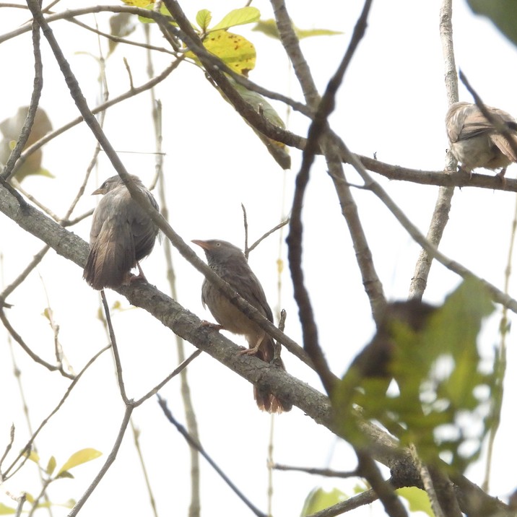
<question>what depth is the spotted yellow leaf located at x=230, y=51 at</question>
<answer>164.6 centimetres</answer>
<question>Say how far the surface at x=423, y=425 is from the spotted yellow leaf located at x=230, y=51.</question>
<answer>82.7 centimetres</answer>
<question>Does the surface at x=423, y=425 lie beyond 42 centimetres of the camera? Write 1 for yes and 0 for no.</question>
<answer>1</answer>
